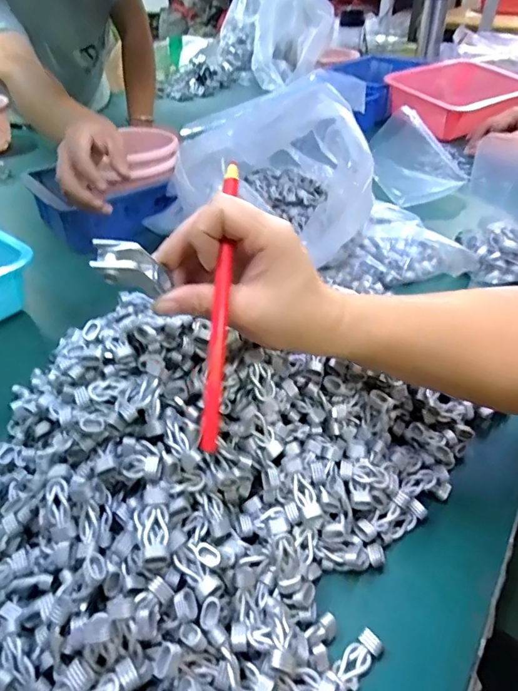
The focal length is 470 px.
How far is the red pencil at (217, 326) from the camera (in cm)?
27.2
